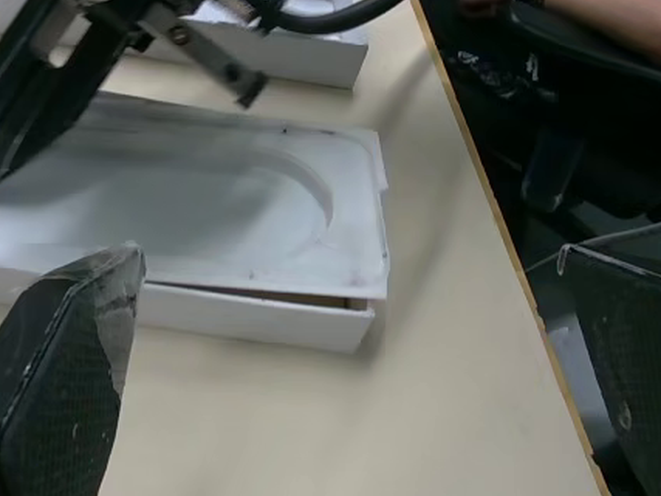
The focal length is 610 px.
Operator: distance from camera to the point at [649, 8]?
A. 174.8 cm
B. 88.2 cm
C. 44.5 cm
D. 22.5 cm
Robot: B.
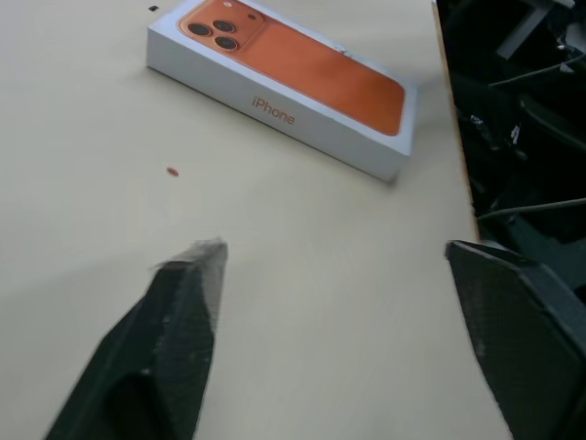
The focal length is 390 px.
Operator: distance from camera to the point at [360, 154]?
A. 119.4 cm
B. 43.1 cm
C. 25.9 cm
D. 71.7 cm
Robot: C.
